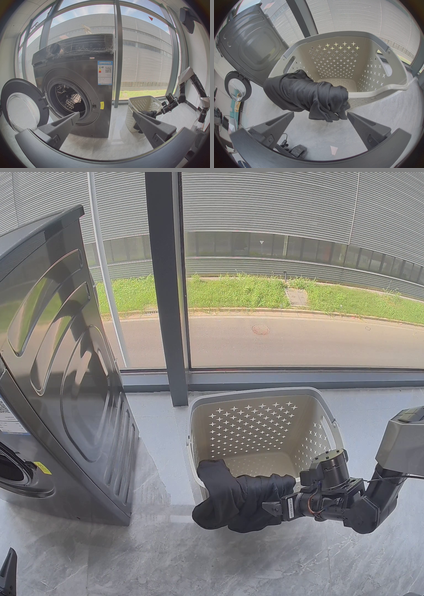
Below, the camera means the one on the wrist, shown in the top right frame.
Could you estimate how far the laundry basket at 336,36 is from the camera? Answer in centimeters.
19.8 cm
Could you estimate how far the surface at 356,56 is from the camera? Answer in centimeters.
24.8 cm
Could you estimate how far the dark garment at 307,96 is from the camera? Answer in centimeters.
10.9 cm
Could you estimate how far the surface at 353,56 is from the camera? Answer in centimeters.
25.5 cm
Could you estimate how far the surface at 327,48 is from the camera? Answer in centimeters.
25.7 cm
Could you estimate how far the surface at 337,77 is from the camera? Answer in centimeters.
45.7 cm
